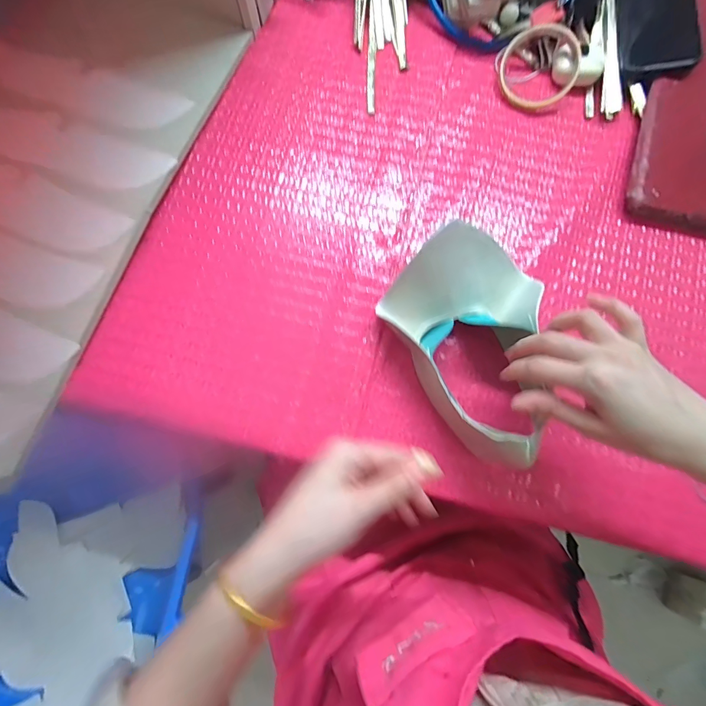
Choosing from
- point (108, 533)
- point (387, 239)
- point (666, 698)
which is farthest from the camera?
point (666, 698)

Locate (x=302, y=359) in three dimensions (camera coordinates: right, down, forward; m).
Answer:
(-0.051, 0.006, 0.352)

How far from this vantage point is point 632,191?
1.245ft

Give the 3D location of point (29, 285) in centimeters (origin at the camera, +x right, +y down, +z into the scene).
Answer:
(-32.2, -6.7, 35.0)

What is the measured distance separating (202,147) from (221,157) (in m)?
0.024

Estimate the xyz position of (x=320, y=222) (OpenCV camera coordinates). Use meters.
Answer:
(-0.035, -0.144, 0.386)

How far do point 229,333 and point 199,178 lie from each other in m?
0.187

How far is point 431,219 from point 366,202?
0.073 meters

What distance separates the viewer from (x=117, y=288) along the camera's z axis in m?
0.365

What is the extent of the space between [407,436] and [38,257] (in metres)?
0.412

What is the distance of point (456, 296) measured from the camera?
1.082 ft

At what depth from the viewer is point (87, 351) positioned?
0.349m

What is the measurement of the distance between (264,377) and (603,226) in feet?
1.308

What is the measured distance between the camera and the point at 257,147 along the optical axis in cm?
40.7

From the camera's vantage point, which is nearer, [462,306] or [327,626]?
[462,306]

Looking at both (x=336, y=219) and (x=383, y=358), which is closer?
(x=383, y=358)

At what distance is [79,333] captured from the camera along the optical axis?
0.349 m

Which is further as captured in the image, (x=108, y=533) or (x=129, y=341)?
(x=108, y=533)

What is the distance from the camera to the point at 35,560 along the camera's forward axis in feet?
1.890

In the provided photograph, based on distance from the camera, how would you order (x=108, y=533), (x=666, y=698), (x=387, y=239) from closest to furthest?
(x=387, y=239) < (x=108, y=533) < (x=666, y=698)

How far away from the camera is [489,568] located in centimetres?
41.2

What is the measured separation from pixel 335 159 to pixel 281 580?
0.405 metres

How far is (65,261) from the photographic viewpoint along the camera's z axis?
0.357 metres
